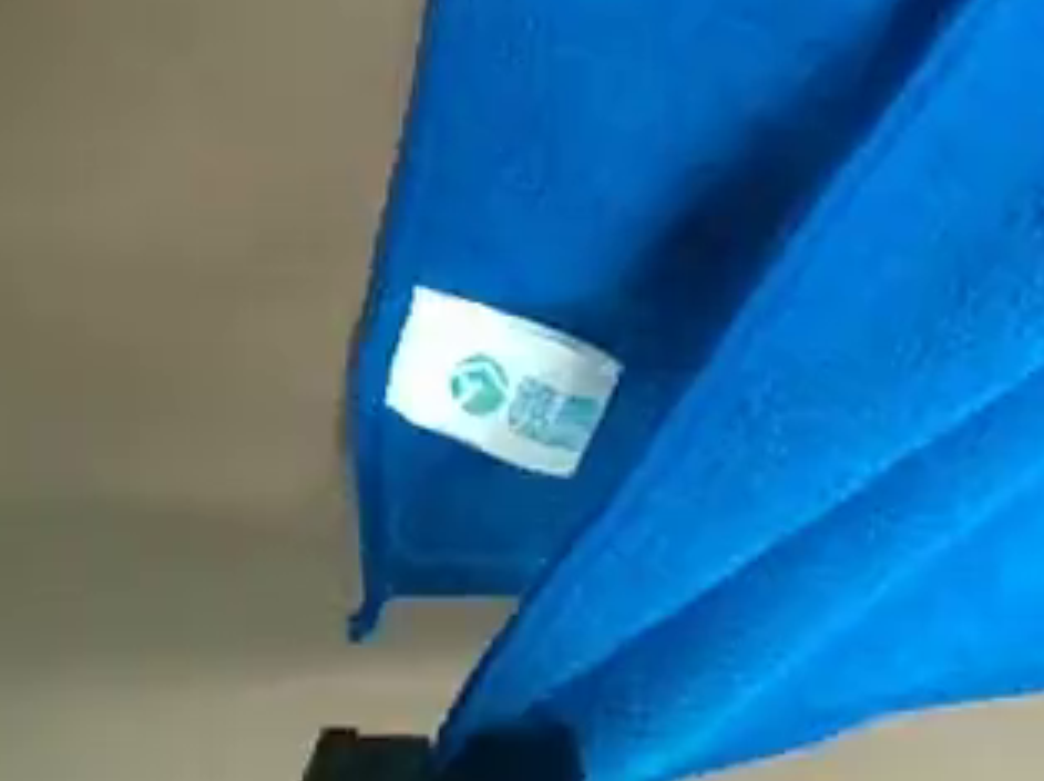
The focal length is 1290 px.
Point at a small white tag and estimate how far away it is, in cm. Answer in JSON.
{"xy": [500, 383], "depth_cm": 19.8}
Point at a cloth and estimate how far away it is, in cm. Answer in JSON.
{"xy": [1002, 34], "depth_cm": 19.4}
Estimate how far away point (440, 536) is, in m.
0.207
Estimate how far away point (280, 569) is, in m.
0.211
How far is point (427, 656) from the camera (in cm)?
22.6
